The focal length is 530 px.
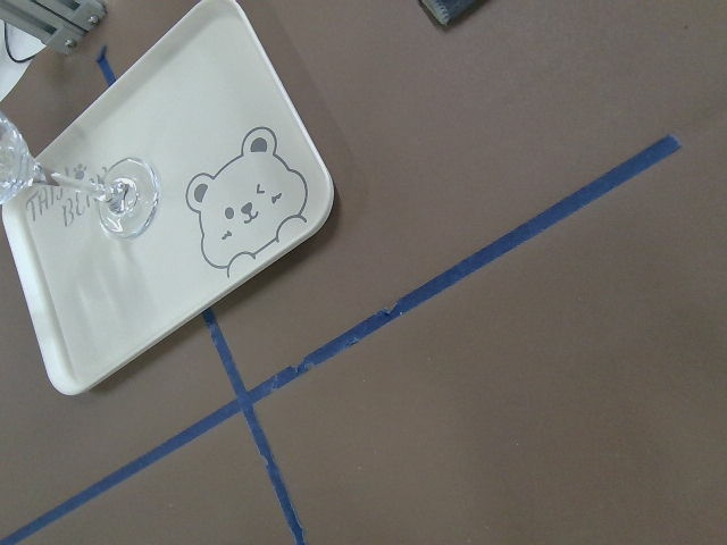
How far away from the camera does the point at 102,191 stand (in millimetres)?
425

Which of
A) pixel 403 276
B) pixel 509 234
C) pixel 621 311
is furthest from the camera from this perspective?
pixel 403 276

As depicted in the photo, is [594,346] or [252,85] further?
[252,85]

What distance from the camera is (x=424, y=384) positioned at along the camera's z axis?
33.2 centimetres

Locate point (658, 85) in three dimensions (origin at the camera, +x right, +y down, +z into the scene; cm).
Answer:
(16.5, -10.4, 29.4)

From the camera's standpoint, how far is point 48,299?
1.565ft

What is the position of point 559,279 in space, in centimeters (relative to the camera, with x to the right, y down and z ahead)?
(11.3, 0.5, 30.6)

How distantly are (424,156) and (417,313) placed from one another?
0.341 feet

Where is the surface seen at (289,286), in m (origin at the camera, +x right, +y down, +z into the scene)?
(-0.055, 0.011, 0.379)

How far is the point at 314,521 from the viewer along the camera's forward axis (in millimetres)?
353

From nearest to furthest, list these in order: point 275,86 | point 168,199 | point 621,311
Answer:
point 621,311, point 275,86, point 168,199

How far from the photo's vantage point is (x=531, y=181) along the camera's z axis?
0.317 meters

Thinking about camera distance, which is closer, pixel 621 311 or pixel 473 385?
pixel 621 311

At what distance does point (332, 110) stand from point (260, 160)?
6.7 cm

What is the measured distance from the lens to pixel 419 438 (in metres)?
0.330

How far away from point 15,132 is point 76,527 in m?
0.324

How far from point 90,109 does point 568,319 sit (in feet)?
1.424

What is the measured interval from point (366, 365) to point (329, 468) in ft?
0.243

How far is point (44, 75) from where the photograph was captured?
0.513 meters

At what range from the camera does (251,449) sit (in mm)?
379

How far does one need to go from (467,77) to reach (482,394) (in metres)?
0.201

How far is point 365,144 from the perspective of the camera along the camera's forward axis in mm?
365

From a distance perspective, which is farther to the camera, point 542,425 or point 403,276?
point 403,276
